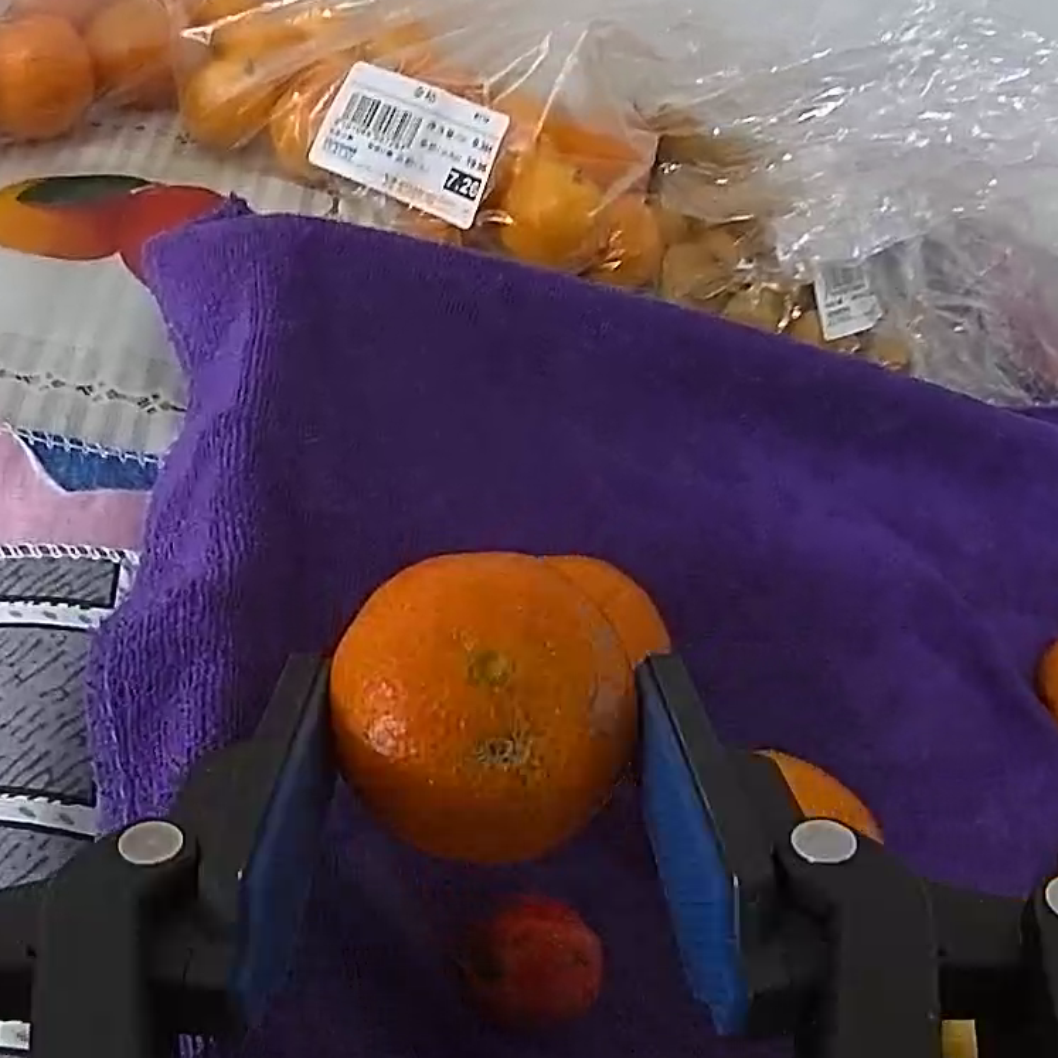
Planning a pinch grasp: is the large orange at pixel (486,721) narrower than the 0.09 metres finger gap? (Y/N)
Y

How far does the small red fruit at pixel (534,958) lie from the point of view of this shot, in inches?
About 4.8 inches from the camera.

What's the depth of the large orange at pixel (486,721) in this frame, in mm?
Roughly 97 millimetres from the viewpoint.

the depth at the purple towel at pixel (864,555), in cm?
Approximately 23.7 centimetres.

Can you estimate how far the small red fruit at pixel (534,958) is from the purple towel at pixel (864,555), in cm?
Somewhere around 16.3 centimetres.

